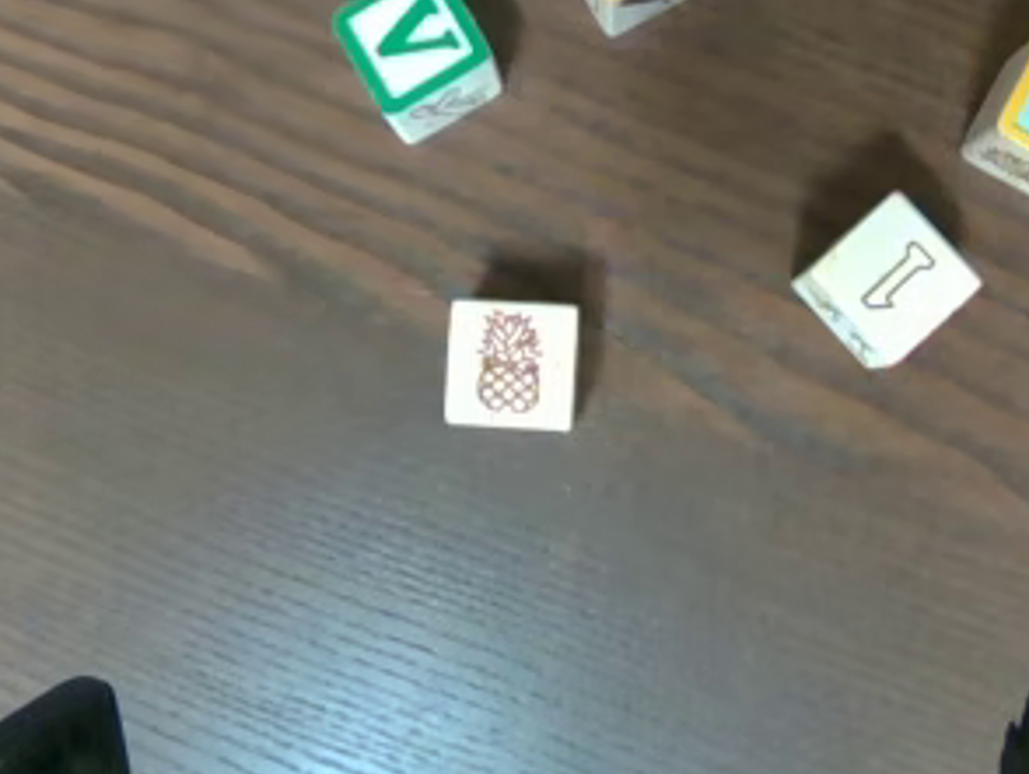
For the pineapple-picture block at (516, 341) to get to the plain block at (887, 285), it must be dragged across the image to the right.
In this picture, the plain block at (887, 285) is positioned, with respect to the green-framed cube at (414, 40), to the right.
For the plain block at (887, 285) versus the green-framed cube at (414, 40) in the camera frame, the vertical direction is down.
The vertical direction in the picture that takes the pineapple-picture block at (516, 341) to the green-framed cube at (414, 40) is up.
